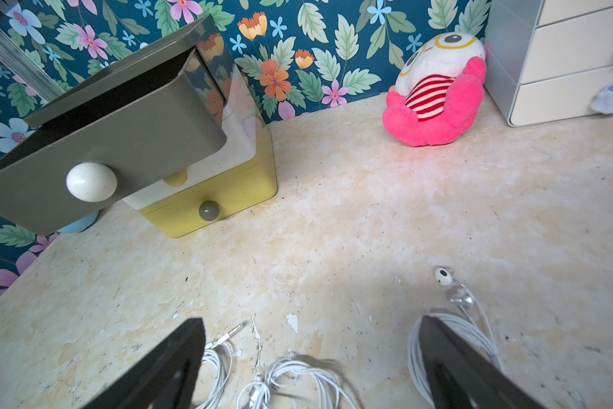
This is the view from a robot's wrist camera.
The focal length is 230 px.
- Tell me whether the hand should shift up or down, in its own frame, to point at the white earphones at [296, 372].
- down
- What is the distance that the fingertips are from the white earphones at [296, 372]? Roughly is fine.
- 6 inches
